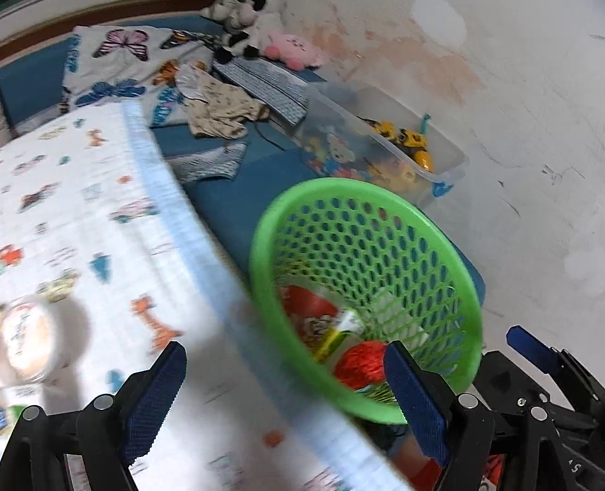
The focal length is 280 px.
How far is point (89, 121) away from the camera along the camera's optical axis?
307 mm

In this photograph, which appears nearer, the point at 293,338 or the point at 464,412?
the point at 464,412

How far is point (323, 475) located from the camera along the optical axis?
0.148 m

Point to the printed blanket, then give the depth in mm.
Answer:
(53, 232), 196 mm

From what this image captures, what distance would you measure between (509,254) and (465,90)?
508mm

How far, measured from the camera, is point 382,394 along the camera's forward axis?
28.4 cm

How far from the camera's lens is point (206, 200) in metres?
0.666

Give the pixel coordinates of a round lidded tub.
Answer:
(28,339)

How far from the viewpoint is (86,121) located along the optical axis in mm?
306

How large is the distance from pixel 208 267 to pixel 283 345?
90 mm

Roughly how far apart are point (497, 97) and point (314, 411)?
0.856 m

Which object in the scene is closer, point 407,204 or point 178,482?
point 178,482

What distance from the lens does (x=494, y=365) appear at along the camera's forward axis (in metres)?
0.130

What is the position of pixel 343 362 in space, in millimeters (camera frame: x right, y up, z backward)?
(49, -133, -303)

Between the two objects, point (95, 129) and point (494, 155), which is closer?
point (95, 129)

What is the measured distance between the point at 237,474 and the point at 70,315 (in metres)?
0.173

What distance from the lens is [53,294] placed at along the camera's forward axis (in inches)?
6.48

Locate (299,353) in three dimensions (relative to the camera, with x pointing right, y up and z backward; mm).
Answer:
(-2, -74, -186)

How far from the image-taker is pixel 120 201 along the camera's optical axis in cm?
23.9
